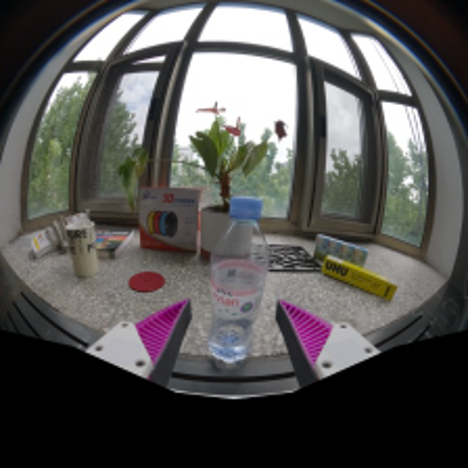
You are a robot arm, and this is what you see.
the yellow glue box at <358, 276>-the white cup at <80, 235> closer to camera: the white cup
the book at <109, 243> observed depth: 0.52 metres
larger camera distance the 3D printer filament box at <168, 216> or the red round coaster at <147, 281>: the 3D printer filament box
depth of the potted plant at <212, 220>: 0.51 metres
